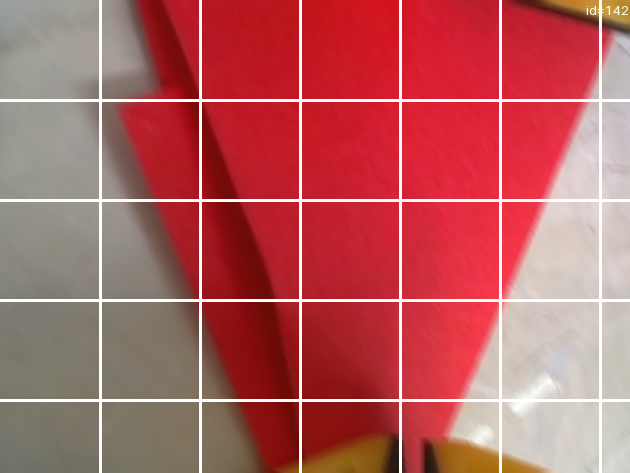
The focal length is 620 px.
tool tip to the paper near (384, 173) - 1.8 inches.
